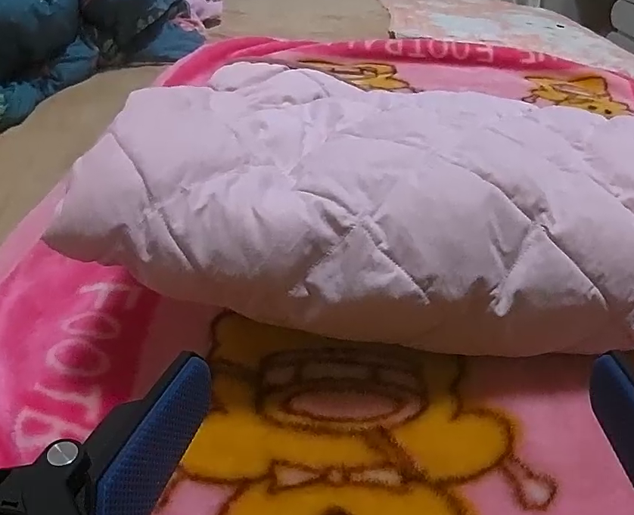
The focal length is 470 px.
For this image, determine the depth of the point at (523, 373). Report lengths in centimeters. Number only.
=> 27.8
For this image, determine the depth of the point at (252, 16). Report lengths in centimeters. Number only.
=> 114.5
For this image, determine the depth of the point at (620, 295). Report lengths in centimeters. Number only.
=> 23.1
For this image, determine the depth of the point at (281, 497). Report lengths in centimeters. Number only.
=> 22.9
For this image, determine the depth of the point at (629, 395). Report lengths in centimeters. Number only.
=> 8.4
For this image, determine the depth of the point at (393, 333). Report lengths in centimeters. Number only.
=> 25.3
